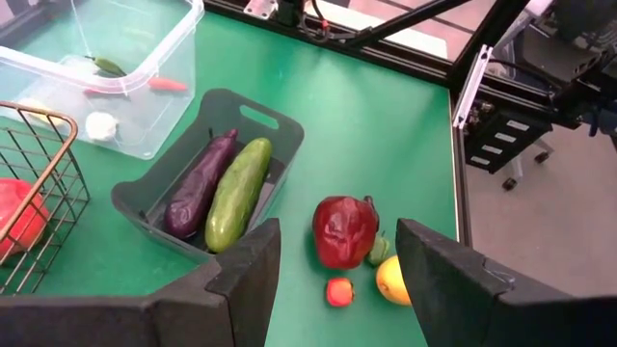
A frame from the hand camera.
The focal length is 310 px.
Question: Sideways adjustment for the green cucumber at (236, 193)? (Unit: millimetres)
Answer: About 97 millimetres left, I think.

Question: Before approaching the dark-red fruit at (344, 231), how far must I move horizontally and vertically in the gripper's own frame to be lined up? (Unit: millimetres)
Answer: To line the gripper up with the dark-red fruit at (344, 231) in its own frame, it should move 26 millimetres right and 118 millimetres down.

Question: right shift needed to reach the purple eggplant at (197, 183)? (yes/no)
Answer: No

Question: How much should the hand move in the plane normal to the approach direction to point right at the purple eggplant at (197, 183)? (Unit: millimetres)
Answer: It's 145 millimetres left and 77 millimetres down in the gripper's frame.

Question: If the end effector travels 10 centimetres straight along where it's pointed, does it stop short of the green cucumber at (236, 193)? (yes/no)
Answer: Yes

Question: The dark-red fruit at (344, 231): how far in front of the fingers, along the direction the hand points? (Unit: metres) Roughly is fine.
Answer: Looks like 0.20 metres.

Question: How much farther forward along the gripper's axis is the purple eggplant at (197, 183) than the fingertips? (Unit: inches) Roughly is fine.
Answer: Roughly 10 inches.

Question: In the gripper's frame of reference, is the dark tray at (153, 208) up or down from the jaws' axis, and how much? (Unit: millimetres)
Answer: The TCP, moving up or down in the gripper's frame to center on the dark tray at (153, 208), needs to go 109 millimetres down.

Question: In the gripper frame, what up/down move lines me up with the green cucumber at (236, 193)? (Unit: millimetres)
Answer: The gripper's vertical error to the green cucumber at (236, 193), expressed in its own frame, is 86 millimetres down.

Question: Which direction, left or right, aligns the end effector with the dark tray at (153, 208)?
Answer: It's left for the dark tray at (153, 208).

